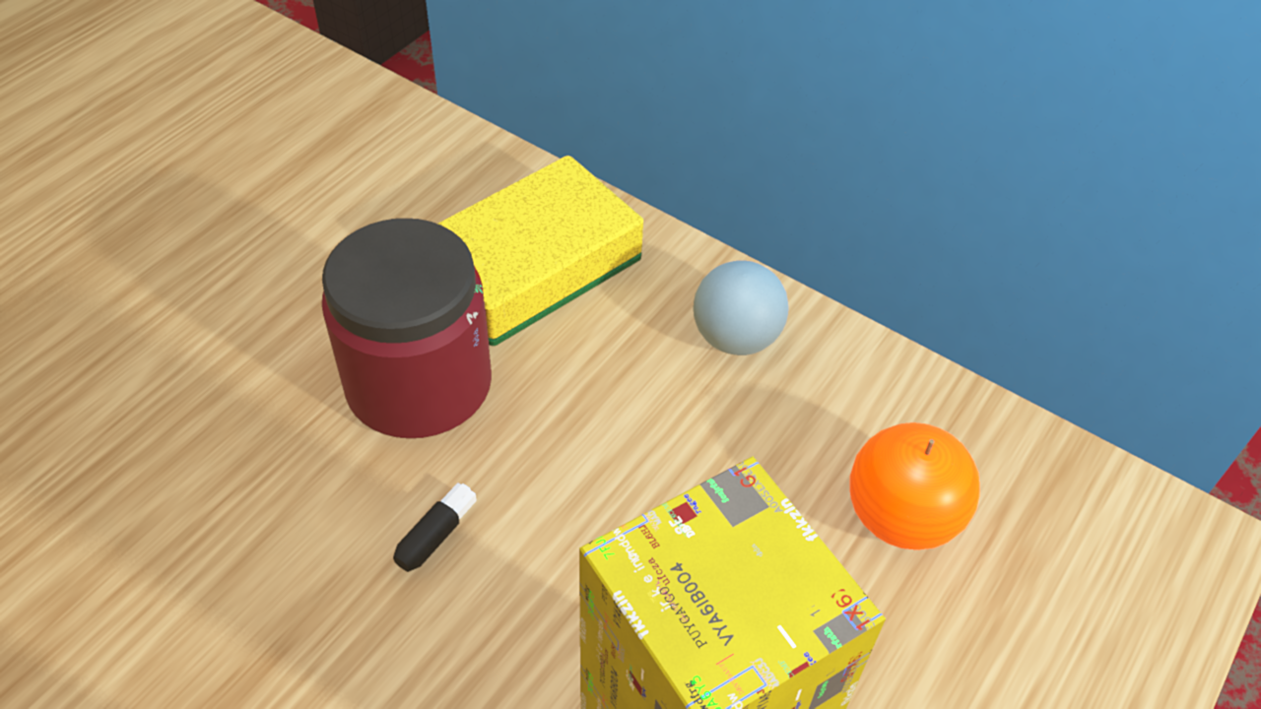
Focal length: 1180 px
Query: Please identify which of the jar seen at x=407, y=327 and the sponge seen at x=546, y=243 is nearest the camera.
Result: The jar is closer.
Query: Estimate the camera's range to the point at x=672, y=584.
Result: It's roughly 37.2 centimeters from the lens.
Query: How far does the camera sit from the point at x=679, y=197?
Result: It's roughly 128.1 centimeters from the lens.
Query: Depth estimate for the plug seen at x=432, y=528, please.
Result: It's about 58.9 centimeters away.
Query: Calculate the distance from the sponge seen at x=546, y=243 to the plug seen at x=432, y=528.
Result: About 18.6 centimeters apart.
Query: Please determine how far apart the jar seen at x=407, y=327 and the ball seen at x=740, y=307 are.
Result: ~18.4 centimeters
